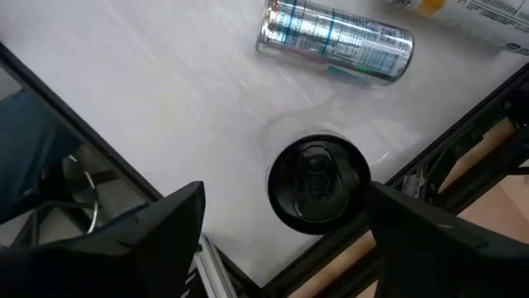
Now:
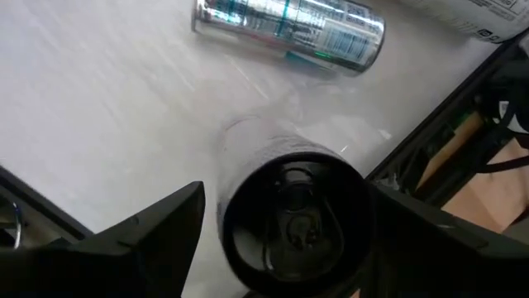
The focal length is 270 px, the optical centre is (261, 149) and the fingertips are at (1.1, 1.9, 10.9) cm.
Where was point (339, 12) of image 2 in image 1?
[374, 33]
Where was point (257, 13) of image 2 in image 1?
[307, 37]
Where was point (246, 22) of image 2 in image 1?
[298, 44]
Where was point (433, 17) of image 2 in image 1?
[465, 34]
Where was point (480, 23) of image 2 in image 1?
[508, 38]
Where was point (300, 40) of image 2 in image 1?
[341, 56]
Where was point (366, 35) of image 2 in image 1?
[396, 51]
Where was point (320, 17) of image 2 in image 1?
[357, 38]
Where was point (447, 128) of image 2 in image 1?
[476, 132]
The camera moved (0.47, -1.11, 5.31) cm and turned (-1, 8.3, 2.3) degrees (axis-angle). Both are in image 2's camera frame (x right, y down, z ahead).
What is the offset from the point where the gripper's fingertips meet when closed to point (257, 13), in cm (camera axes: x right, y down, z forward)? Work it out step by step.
Match in image 1: (307, 37)
Lens distortion: small
With the camera's turn undone = (307, 37) rotated by (1, -8.3, -2.3) degrees = (263, 32)
Disparity in y = 32 - 13 = 19 px
Pixels from centre = 32 - 149 = -117 px
Depth = (focal length · move down - pixels from centre · move ahead) / disparity = (270 · (-1.11) - (-117) · 5.31) / 19 = (-299.7 - (-621.27)) / 19 = 321.57 / 19 = 16.9 cm
Right of the camera = (x - centre x) · depth / focal length = (257 - 261) · 16.9 / 270 = -0.3 cm
Down from the camera = (y - centre y) · depth / focal length = (13 - 149) · 16.9 / 270 = -8.5 cm
From the fingertips = (right, down, depth) - fingertips = (-0.3, -8.5, 16.9) - (1.1, 1.9, 10.9) = (-1.4, -10.4, 6.0) cm
Between the fingers? no
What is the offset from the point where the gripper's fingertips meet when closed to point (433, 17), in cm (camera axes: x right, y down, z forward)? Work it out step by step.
Match in image 1: (465, 34)
Lens distortion: small
With the camera's turn undone = (465, 34) rotated by (1, -8.3, -2.3) degrees = (406, 32)
Disparity in x = 406 - 433 = -27 px
Pixels from centre = 406 - 261 = 145 px
Depth = (focal length · move right - pixels from centre · move ahead) / disparity = (270 · 0.47 - 145 · 5.31) / (-27) = (126.9 - 769.95) / (-27) = -643.05 / (-27) = 23.8 cm
Right of the camera ≈ 15.4 cm
Down from the camera ≈ -11.7 cm
From the fingertips = (right, down, depth) - fingertips = (15.4, -11.7, 23.8) - (1.1, 1.9, 10.9) = (14.3, -13.6, 12.9) cm
Between the fingers? no
